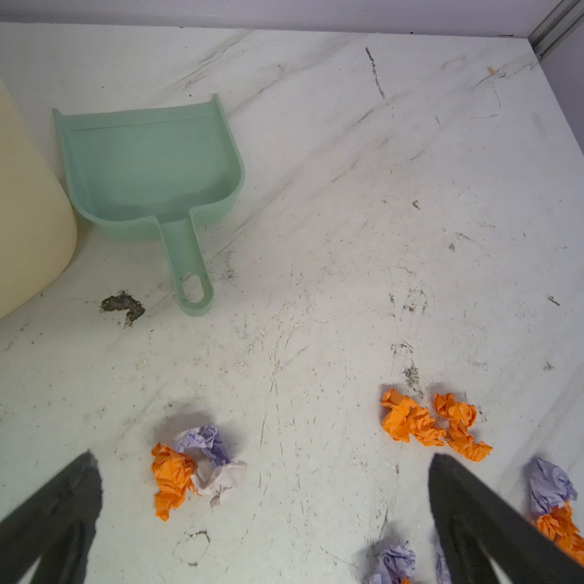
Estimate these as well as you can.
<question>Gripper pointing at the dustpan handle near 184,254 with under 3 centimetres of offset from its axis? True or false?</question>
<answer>false</answer>
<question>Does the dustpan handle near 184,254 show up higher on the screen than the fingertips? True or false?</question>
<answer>True.</answer>
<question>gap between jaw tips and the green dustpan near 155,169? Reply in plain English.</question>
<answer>27.4 centimetres in a straight line.</answer>
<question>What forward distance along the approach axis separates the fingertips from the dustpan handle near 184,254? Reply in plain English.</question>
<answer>17.5 centimetres.</answer>
